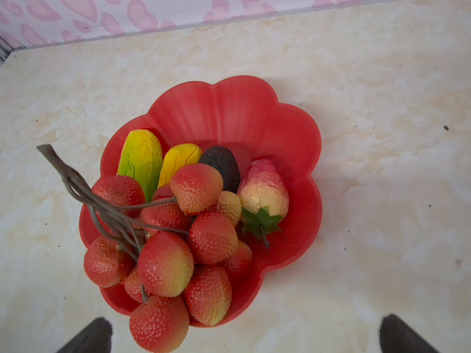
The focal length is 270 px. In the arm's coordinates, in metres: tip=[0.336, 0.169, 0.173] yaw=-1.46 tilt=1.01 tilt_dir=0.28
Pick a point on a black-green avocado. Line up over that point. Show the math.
Black-green avocado: pixel (219, 158)
Where the gripper would land: (292, 338)
Offset right in the picture ≈ -0.053 m
Offset up in the picture ≈ 0.151 m
Picture right, in the arm's axes = (cos(yaw), sin(yaw)) = (cos(-1.46), sin(-1.46)) = (0.111, -0.994)
Picture up, in the arm's axes = (-sin(yaw), cos(yaw)) = (0.994, 0.111)
Move = offset right × picture right + offset up × picture up = -0.053 × (0.111, -0.994) + 0.151 × (0.994, 0.111) = (0.144, 0.069) m
Goal = tip + move = (0.336, 0.169) + (0.144, 0.069) = (0.480, 0.238) m
Distance to move = √(0.144² + 0.069²) = 0.160 m
Lined up to begin with (within 0.02 m)? 0.160 ≥ 0.02, so no
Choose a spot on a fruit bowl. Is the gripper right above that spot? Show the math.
Fruit bowl: pixel (230, 113)
Where the gripper would land: (292, 338)
Offset right in the picture ≈ -0.048 m
Offset up in the picture ≈ 0.223 m
Picture right, in the arm's axes = (cos(yaw), sin(yaw)) = (cos(-1.46), sin(-1.46)) = (0.111, -0.994)
Picture up, in the arm's axes = (-sin(yaw), cos(yaw)) = (0.994, 0.111)
Move = offset right × picture right + offset up × picture up = -0.048 × (0.111, -0.994) + 0.223 × (0.994, 0.111) = (0.216, 0.072) m
Goal = tip + move = (0.336, 0.169) + (0.216, 0.072) = (0.552, 0.241) m
Distance to move = √(0.216² + 0.072²) = 0.228 m
Lined up (within 0.02 m)? 0.228 ≥ 0.02, so no
